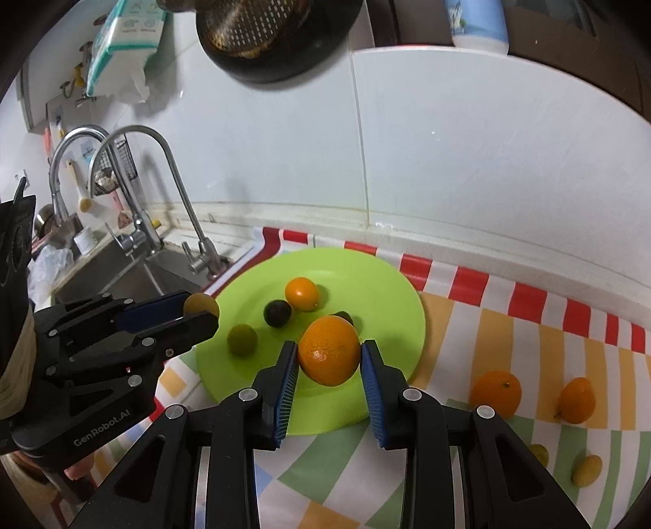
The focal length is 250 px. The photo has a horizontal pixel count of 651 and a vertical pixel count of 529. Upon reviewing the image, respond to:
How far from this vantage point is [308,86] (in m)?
0.210

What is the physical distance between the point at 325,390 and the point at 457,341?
12.6cm

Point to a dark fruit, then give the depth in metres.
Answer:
[278,312], 0.231 metres

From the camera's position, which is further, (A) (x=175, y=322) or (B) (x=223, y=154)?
(B) (x=223, y=154)

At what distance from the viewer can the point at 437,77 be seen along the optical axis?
151mm

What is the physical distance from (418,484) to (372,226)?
275 mm

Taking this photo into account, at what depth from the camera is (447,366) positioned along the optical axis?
18.7 cm

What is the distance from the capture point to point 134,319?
12.3cm

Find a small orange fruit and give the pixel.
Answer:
(575, 398)

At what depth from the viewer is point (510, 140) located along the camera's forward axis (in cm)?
15.4

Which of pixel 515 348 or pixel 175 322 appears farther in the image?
pixel 515 348

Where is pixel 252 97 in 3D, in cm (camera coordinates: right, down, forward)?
(-9.7, -23.0, 24.3)

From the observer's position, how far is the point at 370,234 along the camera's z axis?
0.940 ft

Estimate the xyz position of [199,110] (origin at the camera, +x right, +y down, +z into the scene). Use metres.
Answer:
(-0.206, -0.267, 0.289)

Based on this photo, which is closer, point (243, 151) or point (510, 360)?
point (510, 360)

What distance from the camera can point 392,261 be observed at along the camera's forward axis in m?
0.279

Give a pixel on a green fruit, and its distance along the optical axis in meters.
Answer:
[242,339], 0.212 meters

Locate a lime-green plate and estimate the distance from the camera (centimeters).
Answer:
(389, 292), 24.1 centimeters

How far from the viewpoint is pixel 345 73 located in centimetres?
18.5

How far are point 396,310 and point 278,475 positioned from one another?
0.173 metres

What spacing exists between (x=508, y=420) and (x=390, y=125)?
0.282 m
